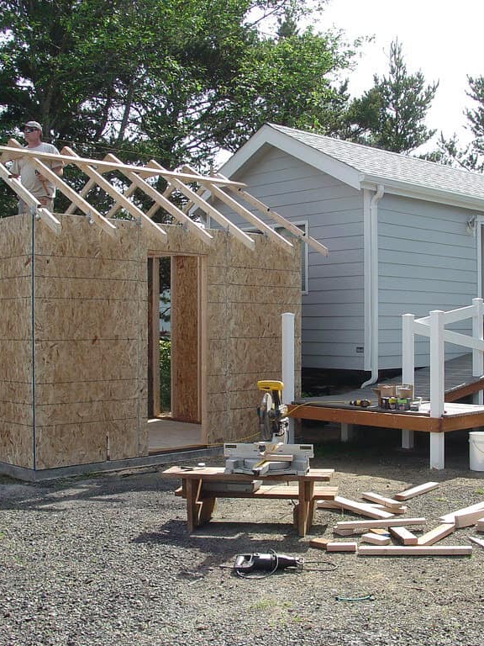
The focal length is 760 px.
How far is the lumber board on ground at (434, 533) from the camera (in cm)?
590.6
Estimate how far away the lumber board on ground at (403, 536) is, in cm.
578.5
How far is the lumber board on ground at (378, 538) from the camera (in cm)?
583.2
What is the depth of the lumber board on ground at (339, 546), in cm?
566.8
